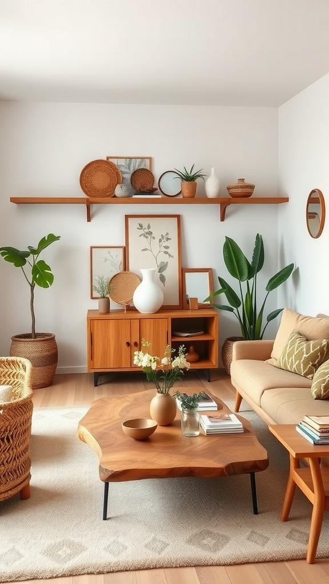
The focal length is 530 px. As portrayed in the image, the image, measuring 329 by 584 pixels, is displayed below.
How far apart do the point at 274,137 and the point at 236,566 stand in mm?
4194

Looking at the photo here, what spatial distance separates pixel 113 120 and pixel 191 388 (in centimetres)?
279

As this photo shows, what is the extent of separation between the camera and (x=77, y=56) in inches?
147

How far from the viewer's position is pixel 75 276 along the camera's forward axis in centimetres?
517

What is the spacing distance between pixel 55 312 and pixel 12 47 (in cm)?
245

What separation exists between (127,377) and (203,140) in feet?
8.02

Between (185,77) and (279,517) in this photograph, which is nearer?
(279,517)

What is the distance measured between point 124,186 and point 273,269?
173cm

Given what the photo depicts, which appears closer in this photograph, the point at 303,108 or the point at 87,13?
the point at 87,13

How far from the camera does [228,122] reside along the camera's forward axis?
522 centimetres

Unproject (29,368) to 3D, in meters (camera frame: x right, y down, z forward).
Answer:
(-0.80, 0.45, 3.15)

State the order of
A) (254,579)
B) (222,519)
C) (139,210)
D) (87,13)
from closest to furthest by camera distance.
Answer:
(254,579)
(222,519)
(87,13)
(139,210)

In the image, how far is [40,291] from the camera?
5148mm

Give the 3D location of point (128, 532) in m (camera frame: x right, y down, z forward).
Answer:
(-0.16, 1.09, 2.41)

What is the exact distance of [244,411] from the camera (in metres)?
4.13

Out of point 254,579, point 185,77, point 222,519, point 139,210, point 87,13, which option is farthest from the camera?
point 139,210

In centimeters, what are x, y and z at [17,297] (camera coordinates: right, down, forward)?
(-142, 6, 512)

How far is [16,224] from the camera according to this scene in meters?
5.07

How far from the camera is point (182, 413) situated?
8.94 feet

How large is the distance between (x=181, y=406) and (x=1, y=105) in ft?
11.9

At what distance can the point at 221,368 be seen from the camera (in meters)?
5.44

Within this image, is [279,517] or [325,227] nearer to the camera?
[279,517]

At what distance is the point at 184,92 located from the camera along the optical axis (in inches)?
184
